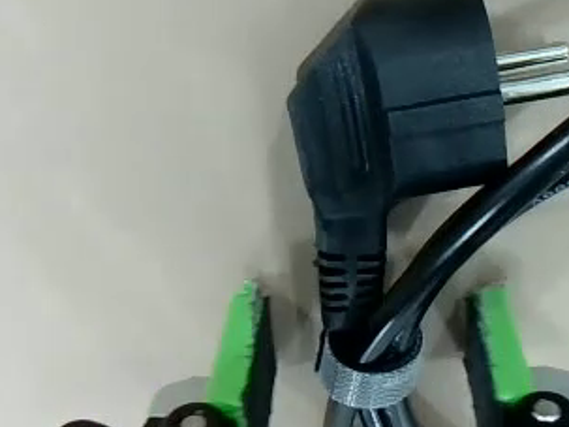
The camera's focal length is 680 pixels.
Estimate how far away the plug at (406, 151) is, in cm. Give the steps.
Actual size ~ 3.5 cm
Opposite edges: (301, 169), (503, 136)
Apparent size = sqrt((503 - 301)**2 + (169 - 136)**2) = 205 px
Depth = focal length * actual size / apparent size = 680 * 3.5 / 205 = 11.6 cm
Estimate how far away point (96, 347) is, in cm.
15.9
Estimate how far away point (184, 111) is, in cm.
13.9
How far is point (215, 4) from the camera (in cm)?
13.1
